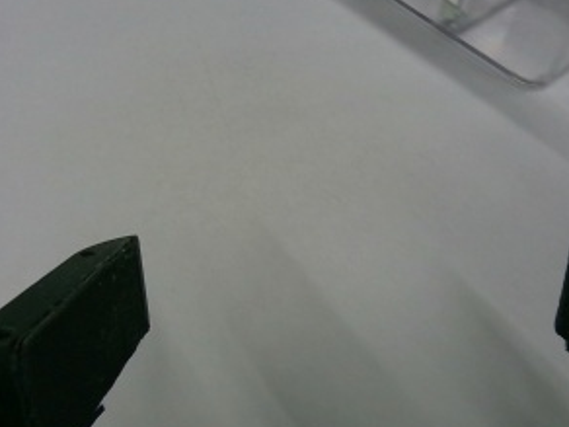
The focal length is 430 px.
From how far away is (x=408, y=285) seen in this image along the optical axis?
0.125 m

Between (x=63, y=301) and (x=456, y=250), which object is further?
(x=456, y=250)

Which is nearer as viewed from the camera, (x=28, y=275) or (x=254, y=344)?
(x=254, y=344)

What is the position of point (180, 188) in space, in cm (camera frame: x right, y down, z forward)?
(-3.7, -0.9, 15.4)

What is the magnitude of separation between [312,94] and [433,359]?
108 mm

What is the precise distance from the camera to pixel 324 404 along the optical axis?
0.366 ft

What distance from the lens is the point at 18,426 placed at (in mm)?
58

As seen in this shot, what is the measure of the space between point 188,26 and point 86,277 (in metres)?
0.163

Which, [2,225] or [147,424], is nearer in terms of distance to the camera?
[147,424]

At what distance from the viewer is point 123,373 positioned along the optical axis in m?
0.122

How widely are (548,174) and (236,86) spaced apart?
122mm

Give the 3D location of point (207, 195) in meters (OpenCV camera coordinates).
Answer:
(-0.027, -0.006, 0.151)

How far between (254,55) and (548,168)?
12.5cm

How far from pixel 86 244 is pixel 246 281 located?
5.8 centimetres

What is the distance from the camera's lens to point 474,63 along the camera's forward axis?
0.554 feet

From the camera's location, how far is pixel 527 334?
0.113 meters

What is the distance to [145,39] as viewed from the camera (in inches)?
7.89

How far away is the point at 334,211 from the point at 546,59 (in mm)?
111

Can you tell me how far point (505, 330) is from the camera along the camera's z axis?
11.5 centimetres

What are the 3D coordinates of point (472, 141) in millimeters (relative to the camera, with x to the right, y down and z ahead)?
(68, -26, 149)

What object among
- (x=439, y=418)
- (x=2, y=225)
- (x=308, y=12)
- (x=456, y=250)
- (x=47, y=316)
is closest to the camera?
(x=47, y=316)

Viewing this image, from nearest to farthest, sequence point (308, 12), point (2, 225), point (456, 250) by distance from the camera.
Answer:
1. point (456, 250)
2. point (2, 225)
3. point (308, 12)

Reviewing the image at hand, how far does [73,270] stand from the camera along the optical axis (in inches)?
2.98
